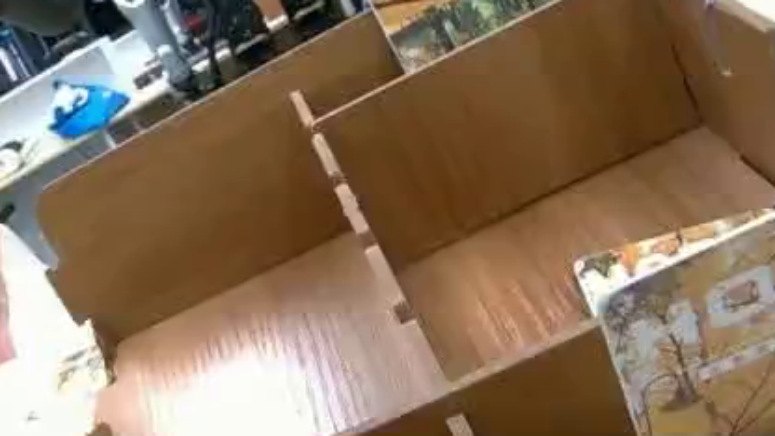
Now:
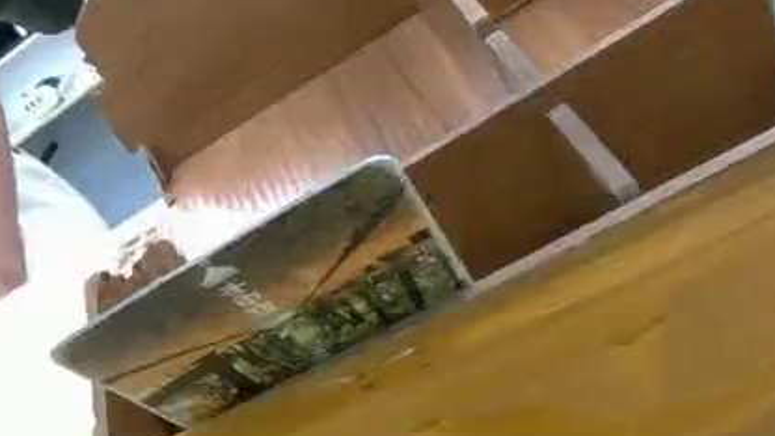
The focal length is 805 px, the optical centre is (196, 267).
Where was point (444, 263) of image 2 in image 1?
out of view
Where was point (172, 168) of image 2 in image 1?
[116, 345]
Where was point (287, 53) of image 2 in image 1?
[232, 248]
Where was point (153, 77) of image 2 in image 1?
[105, 258]
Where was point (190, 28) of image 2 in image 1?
[143, 219]
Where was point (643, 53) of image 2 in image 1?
[530, 377]
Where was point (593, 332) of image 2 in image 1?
out of view
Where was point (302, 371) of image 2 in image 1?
out of view
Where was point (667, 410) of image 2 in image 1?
out of view
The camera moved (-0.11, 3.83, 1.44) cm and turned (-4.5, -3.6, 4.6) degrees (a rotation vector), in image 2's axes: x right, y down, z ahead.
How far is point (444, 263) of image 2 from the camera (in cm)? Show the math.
Match in image 1: out of view, so can't triangulate
Estimated depth ~ 11.6 cm
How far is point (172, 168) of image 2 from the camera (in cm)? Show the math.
Match in image 1: (116, 345)
Lens distortion: small
Without the rotation = (116, 345) rotated by (4.5, 3.6, -4.6) degrees = (171, 285)
Parallax in y = 285 - 168 = 117 px
Pixels from centre = 285 - 267 = 18 px
Depth = (focal length * move down - pixels from centre * move ahead) / parallax = (805 * 3.83 - 18 * 1.44) / 117 = (3083.15 - 25.92) / 117 = 3057.23 / 117 = 26.1 cm
